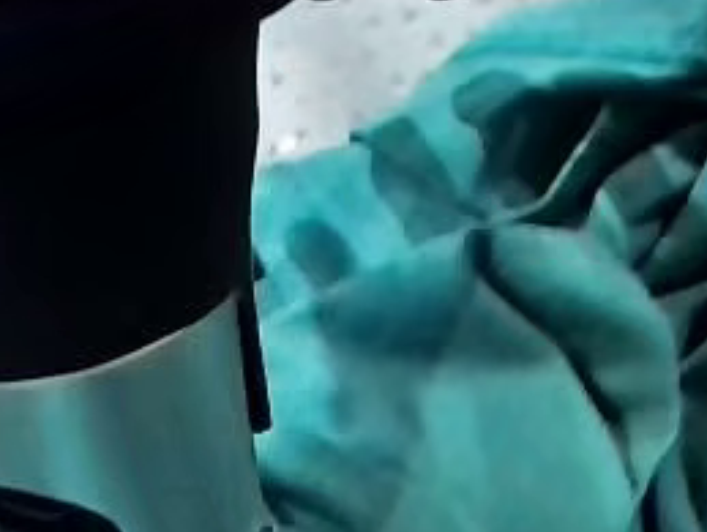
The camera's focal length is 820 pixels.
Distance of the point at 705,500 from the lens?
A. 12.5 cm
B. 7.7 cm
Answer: A
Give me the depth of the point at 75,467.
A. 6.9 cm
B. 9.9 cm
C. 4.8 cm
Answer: A
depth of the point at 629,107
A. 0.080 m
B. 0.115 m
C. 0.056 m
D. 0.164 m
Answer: D
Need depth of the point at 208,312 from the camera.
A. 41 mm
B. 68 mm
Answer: B
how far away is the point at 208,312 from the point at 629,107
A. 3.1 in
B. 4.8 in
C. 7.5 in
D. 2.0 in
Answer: B
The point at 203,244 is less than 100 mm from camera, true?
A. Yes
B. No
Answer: A
